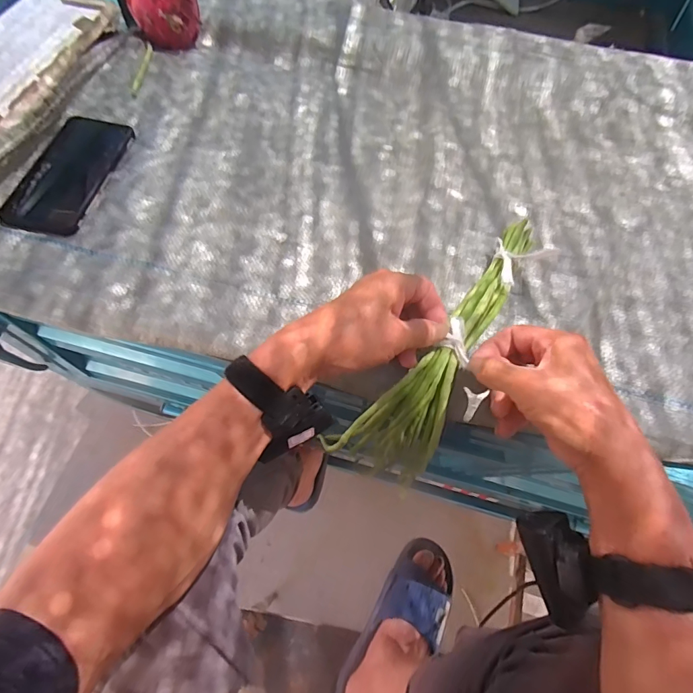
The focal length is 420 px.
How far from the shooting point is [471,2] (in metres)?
1.218

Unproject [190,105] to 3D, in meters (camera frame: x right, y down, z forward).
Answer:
(-0.211, -0.325, 0.545)

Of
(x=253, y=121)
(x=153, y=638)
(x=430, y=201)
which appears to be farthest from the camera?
(x=253, y=121)

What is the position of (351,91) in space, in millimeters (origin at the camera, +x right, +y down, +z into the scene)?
(7, -369, 586)

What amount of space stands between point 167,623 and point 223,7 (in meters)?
0.802

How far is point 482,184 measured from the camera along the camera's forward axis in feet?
1.681

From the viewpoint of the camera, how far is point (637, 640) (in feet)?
0.833

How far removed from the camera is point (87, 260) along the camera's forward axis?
424 millimetres

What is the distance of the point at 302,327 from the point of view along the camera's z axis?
30.5 centimetres

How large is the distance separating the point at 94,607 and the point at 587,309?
1.538ft

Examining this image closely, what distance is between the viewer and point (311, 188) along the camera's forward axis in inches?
19.41

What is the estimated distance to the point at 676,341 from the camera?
422 millimetres

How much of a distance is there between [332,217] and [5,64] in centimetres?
250.2

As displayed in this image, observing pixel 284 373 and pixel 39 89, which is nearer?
pixel 284 373

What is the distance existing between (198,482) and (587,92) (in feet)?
2.328

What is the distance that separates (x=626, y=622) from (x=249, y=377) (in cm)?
28.1

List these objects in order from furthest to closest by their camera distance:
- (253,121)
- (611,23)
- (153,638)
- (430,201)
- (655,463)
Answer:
1. (611,23)
2. (253,121)
3. (430,201)
4. (153,638)
5. (655,463)

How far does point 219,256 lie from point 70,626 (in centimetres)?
32.1

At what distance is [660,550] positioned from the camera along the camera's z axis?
0.251 meters

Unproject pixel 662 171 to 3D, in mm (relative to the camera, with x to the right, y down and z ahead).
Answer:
(413, -230, 538)

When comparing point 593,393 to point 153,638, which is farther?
point 153,638

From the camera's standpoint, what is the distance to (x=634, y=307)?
1.436 ft

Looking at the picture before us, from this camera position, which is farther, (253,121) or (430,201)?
(253,121)
